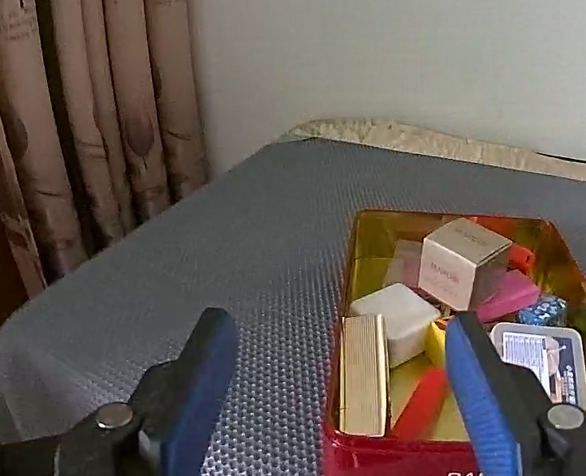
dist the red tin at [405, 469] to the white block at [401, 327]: 11.2 cm
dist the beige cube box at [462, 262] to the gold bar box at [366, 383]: 9.9 cm
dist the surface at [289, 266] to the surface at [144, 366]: 16.3 cm
